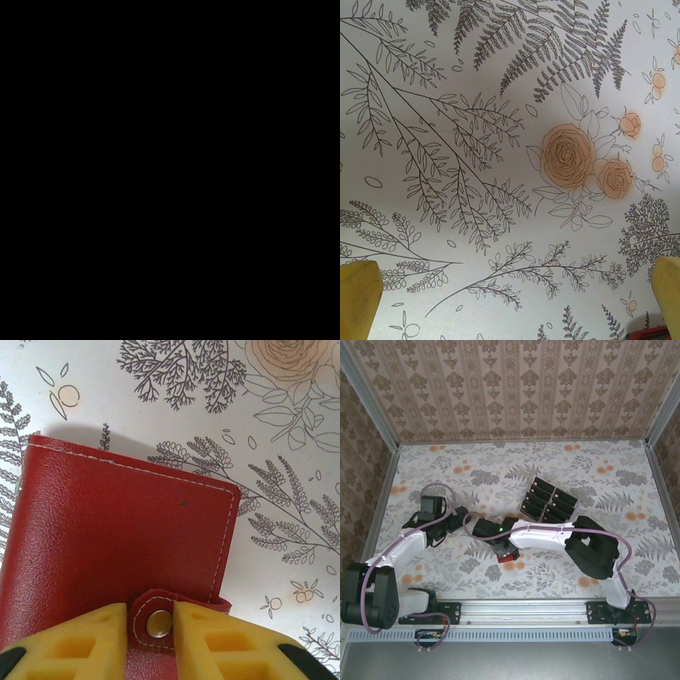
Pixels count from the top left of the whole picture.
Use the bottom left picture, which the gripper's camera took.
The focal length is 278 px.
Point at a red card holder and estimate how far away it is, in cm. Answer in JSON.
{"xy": [117, 524], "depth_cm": 8.4}
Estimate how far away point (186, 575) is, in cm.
9.0
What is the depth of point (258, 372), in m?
0.108
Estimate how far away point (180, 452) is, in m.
0.106
